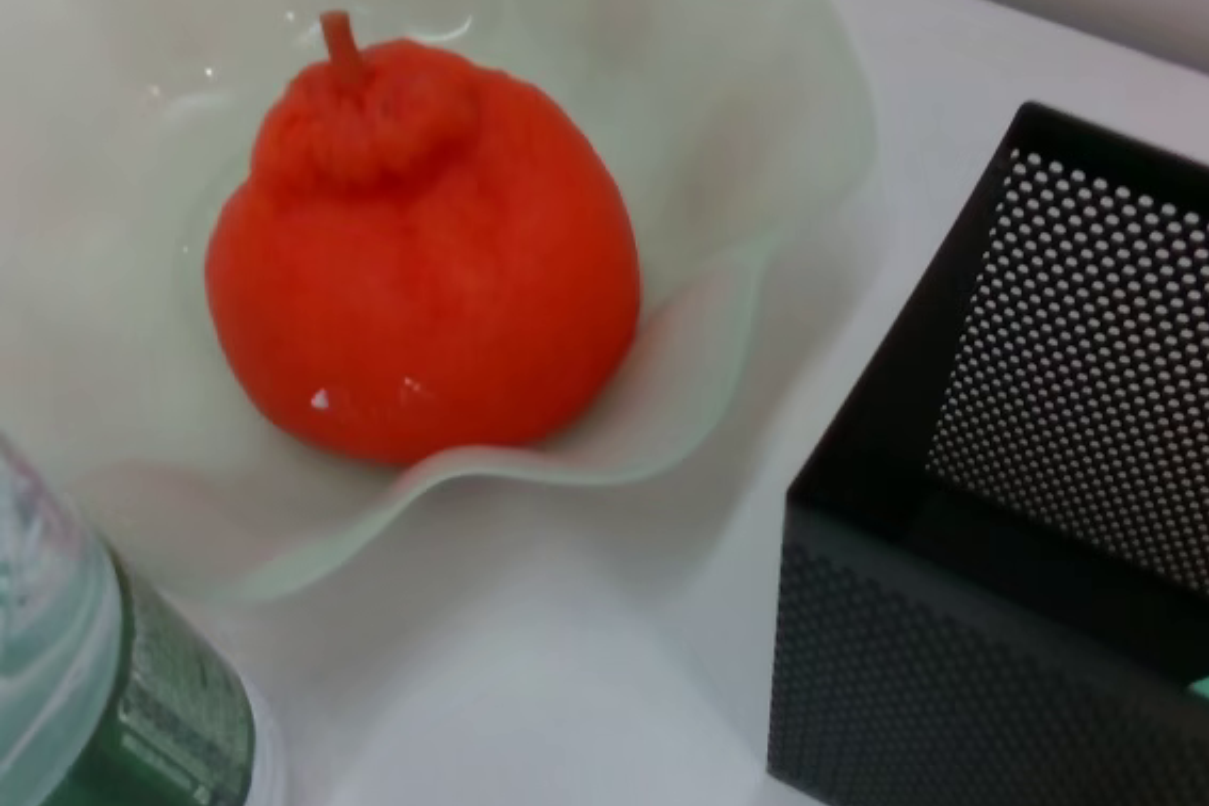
How wide must the gripper open to fit around the orange? Answer: Approx. 3.1 in.
